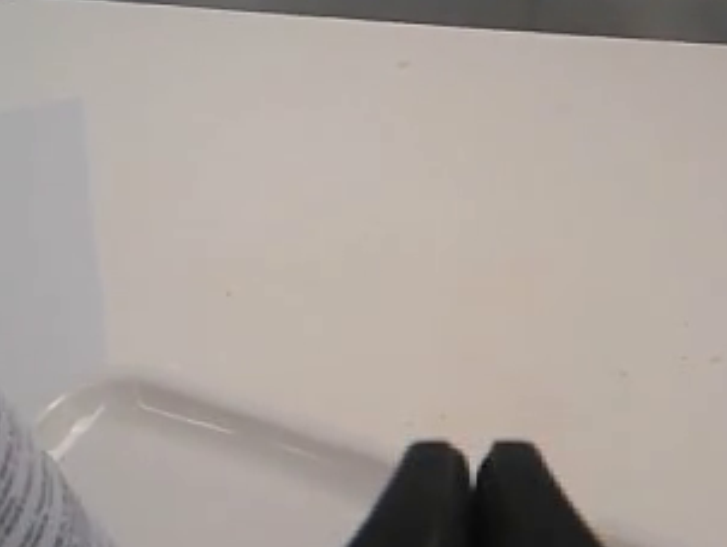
[request] Can you tell if the point at (92, 15) is closer to the camera than the point at (600, 191)? Answer yes or no.
[reply] No
[request] Give me the range from the camera to the point at (208, 59). (Unit: centimetres)
[reply] Looks like 59.1 cm.
[request] Camera-to-point at (538, 186) range (centimetres)?
[reply] Its depth is about 50.8 cm.
[request] Estimate the camera's range to the point at (660, 492). (Unit: centimetres)
[reply] 38.6 cm.
[request] Measure the point at (458, 78) to the point at (87, 545), straight line. (Unit: centimetres)
[reply] Close to 35.5 cm.
[request] Give me the depth of the point at (87, 545). (Unit: centimetres)
[reply] Maybe 27.1 cm.
[request] Guess how far the point at (458, 78) is from the lens. (Unit: centimetres)
[reply] It's 57.2 cm away.
